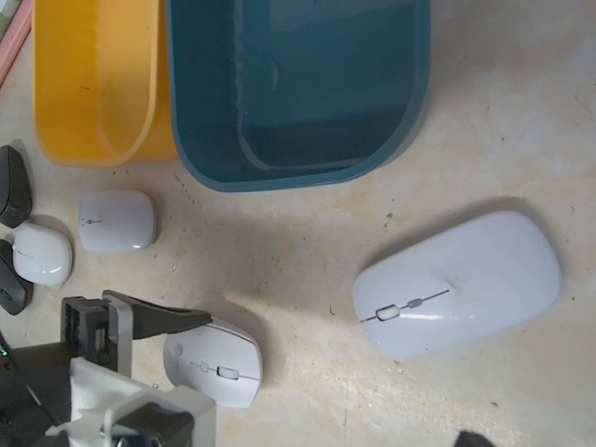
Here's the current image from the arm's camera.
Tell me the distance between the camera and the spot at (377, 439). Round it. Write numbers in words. Twenty-seven centimetres.
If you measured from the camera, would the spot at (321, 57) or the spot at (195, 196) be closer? The spot at (321, 57).
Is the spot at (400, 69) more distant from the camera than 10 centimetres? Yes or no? Yes.
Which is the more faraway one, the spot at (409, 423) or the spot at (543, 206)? The spot at (409, 423).
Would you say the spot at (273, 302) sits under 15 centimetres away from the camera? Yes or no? No.
